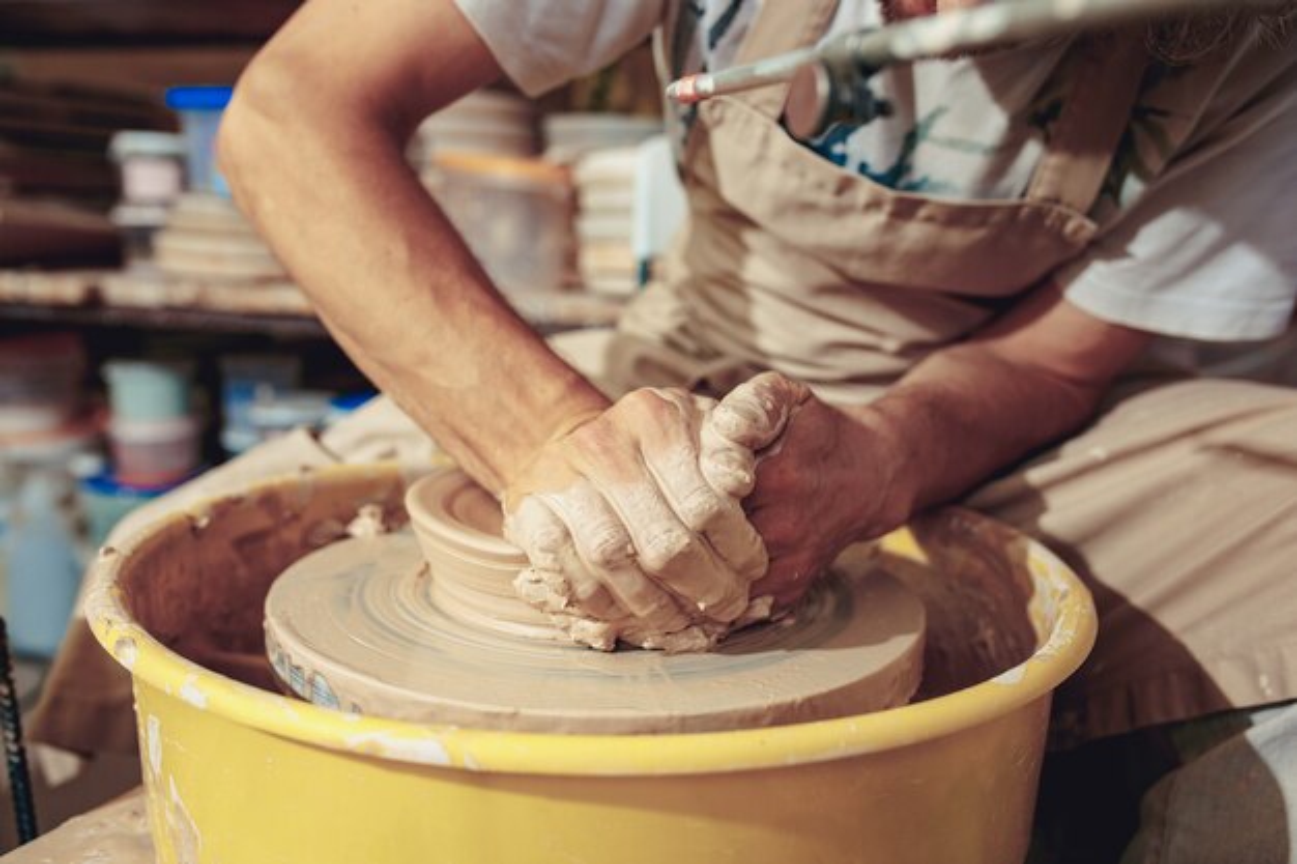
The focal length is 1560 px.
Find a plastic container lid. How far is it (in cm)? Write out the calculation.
Pixel: (502, 168)
Opposite edges: (434, 158), (566, 175)
Apparent span = sqrt((566 - 434)^2 + (175 - 158)^2) = 133 px
Physical span ≈ 13.0 cm
Depth = focal length * physical span / apparent span = 1560 * 13.0 / 133 = 152.5 cm
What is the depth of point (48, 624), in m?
1.564
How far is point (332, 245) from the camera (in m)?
0.748
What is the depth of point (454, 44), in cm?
79.7
